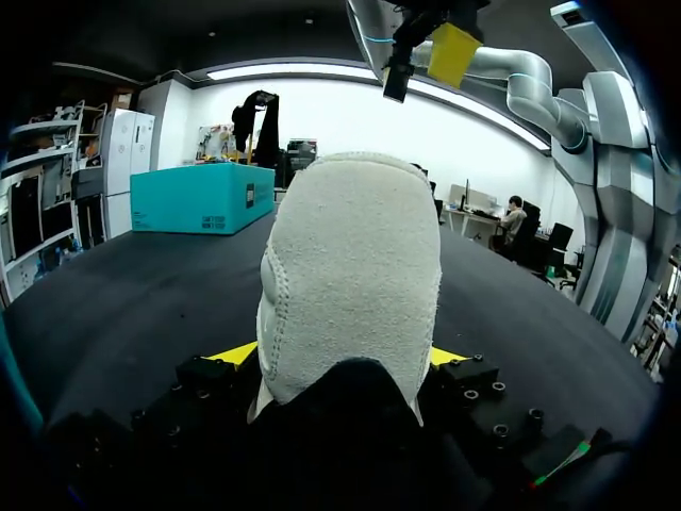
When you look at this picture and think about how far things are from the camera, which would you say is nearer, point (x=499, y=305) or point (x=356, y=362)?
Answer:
point (x=356, y=362)
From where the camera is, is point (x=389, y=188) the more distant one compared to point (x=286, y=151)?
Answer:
no
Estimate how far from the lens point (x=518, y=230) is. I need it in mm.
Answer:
2357
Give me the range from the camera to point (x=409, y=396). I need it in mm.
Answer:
66
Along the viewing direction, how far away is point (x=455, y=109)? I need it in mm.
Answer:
2660
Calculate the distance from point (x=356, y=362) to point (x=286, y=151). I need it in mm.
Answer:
2834
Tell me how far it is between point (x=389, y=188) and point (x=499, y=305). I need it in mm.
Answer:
272
